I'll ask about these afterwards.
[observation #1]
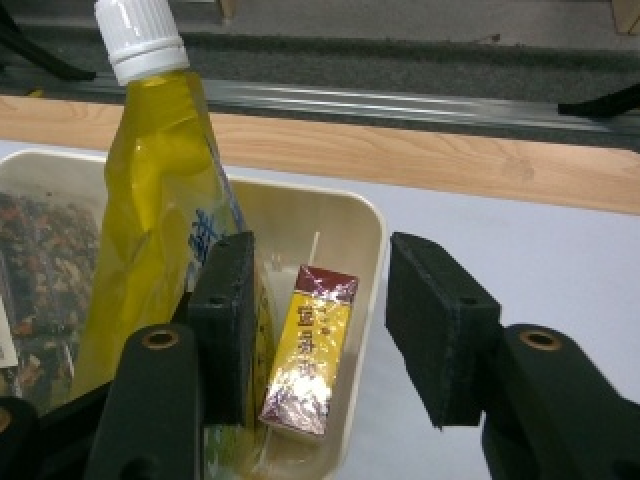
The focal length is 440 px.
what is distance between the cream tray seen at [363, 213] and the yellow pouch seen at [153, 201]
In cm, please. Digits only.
15.3
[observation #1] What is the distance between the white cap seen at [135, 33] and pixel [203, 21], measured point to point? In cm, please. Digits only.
144.9
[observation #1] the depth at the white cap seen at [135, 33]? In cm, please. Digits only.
10.8
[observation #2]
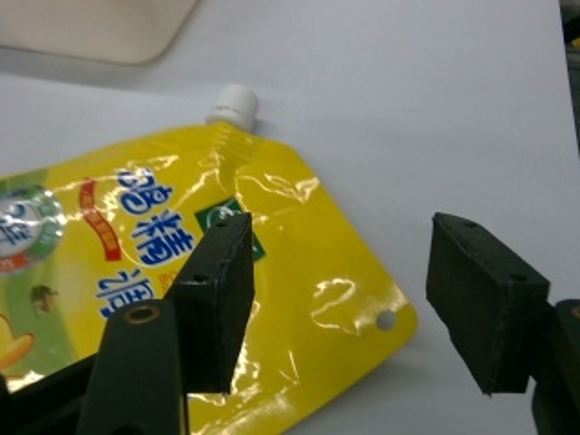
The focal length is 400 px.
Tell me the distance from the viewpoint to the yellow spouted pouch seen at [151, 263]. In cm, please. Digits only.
15.9
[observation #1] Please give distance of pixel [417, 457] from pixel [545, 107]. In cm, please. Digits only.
111.9
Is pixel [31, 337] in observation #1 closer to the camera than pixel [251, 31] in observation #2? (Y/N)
Y.
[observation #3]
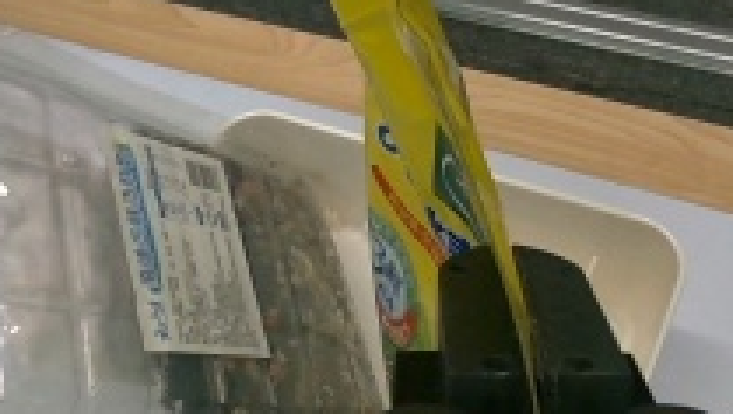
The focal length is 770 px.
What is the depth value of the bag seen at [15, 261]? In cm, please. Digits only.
25.3
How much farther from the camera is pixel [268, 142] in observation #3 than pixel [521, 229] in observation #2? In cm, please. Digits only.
24.4
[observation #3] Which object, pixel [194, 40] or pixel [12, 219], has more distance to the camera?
pixel [194, 40]
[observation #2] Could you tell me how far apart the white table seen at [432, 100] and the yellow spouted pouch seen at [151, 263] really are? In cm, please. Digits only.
15.7
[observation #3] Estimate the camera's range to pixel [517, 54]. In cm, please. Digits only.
129.3
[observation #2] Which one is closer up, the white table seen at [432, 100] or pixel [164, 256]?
pixel [164, 256]
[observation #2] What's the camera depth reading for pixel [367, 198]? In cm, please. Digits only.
17.6
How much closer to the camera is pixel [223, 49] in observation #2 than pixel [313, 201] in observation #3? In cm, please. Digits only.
16.5
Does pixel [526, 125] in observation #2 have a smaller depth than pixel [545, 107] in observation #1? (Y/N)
Y.
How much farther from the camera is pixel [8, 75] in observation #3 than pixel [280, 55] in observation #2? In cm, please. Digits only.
6.4
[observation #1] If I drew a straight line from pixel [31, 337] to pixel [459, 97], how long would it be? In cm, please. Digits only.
118.9
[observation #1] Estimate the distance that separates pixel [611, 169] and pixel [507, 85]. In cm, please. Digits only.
94.5
